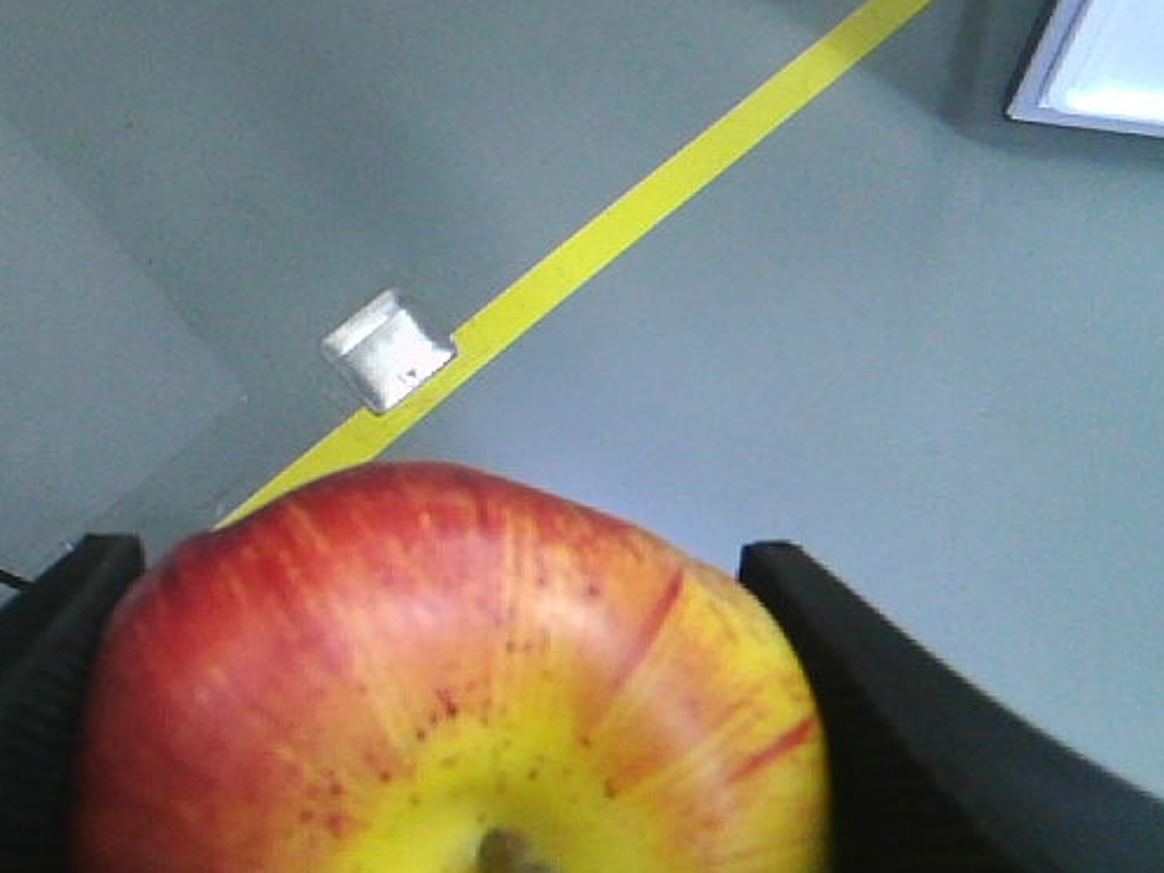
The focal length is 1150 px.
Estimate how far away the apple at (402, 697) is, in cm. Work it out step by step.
True span ≈ 6.1 cm
Edges: (89, 697), (810, 697)
Span in the image = 810 - 89 = 721 px
Depth = focal length · true span / span in the image = 1150 · 6.1 / 721 = 9.7 cm
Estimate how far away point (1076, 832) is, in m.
0.071
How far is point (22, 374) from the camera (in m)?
1.311
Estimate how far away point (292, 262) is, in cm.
133.8
